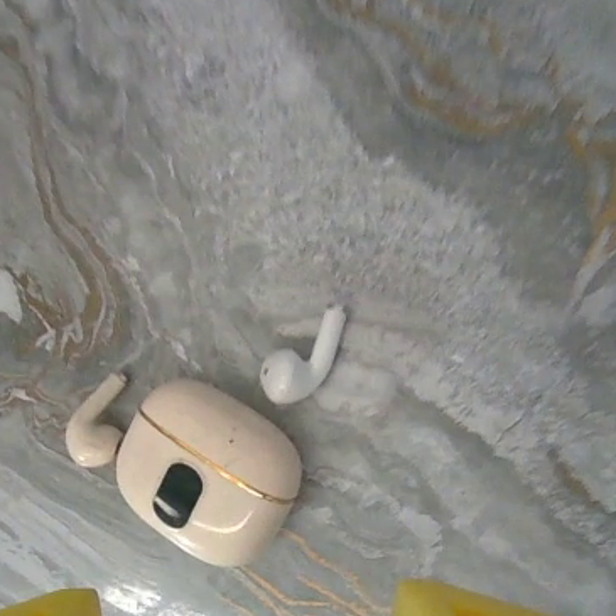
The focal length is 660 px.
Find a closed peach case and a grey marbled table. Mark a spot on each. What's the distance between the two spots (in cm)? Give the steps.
Closed peach case: at (208, 493), depth ≈ 18.0 cm
Grey marbled table: at (540, 181), depth ≈ 16.9 cm
Gap in the image plane ≈ 11.9 cm
Depth gap = 18.0 − 16.9 = 1.1 cm
Distance = √(gap in the image plane² + depth gap²) = √(11.9² + 1.1²) = 12.0 cm
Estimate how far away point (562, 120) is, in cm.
16.7
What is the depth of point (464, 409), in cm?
17.7
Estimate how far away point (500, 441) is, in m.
0.173
